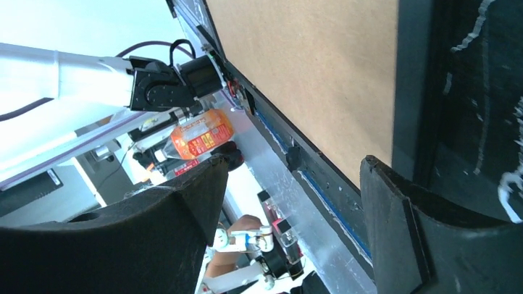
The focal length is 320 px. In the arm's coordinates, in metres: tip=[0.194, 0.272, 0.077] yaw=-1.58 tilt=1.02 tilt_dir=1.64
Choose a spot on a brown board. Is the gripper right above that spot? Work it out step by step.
Brown board: at (301, 1)
Where the gripper would land: (377, 113)
Gap right in the picture ≈ -0.073 m
Gap up in the picture ≈ 0.027 m
Picture right, in the arm's axes = (cos(yaw), sin(yaw)) = (cos(-1.58), sin(-1.58)) = (-0.009, -1.000)
Picture up, in the arm's axes = (-sin(yaw), cos(yaw)) = (1.000, -0.009)
Move = gap right × picture right + gap up × picture up = -0.073 × (-0.009, -1.000) + 0.027 × (1.000, -0.009) = (0.028, 0.073) m
New position = tip + move = (0.194, 0.272) + (0.028, 0.073) = (0.222, 0.345) m
Length of the move = √(0.028² + 0.073²) = 0.078 m
Lined up (within 0.02 m)? 0.078 ≥ 0.02, so no
